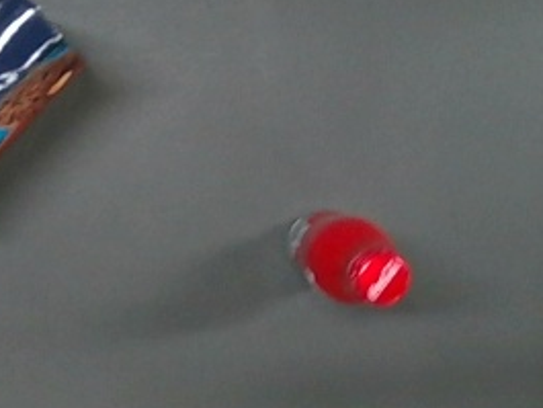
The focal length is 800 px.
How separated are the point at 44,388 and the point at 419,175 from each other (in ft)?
1.04

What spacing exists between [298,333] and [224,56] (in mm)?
206

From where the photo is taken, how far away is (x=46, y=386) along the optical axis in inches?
22.50

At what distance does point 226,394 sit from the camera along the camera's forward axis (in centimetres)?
58.8

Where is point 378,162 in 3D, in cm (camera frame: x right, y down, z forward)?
(7.4, -2.7, 58.6)

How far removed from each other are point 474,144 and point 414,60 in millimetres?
73

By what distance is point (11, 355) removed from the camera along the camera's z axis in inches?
22.32

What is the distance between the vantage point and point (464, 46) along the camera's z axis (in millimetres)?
586

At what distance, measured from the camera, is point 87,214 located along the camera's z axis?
0.57 m

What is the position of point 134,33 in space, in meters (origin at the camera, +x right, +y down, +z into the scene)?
(-0.096, -0.117, 0.559)

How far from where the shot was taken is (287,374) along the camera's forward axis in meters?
0.59

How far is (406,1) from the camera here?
581 mm

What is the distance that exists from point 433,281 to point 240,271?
0.14 metres

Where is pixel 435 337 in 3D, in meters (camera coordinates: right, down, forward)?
(0.121, 0.101, 0.607)

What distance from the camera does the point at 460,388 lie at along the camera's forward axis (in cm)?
61.0

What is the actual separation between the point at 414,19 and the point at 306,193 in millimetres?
140

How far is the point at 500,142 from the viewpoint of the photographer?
0.59 m

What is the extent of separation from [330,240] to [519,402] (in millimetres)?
238
